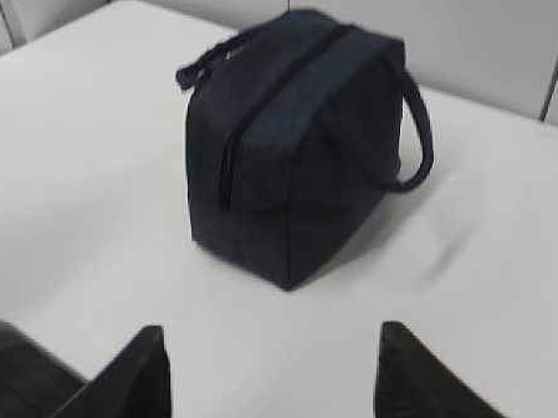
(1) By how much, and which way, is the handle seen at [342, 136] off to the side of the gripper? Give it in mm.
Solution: Right: 64 millimetres.
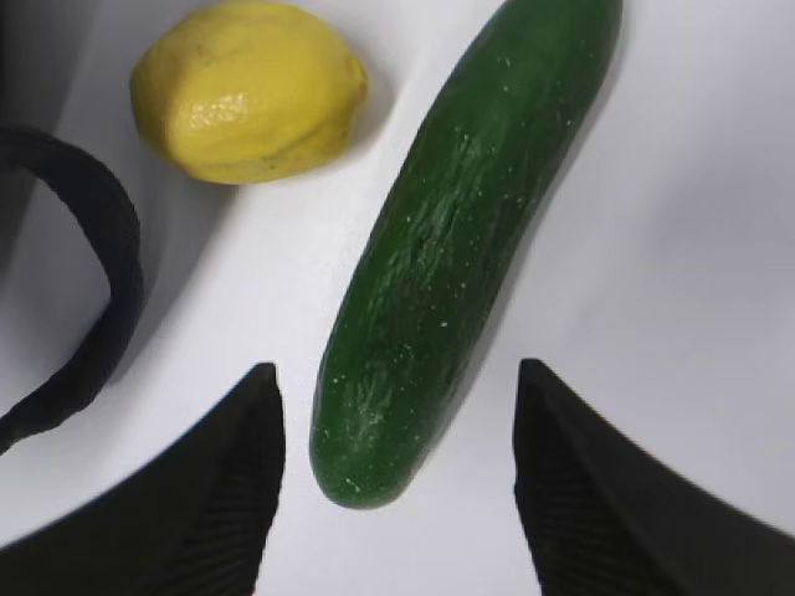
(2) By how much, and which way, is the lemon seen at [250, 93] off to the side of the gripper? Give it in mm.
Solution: Left: 39 millimetres.
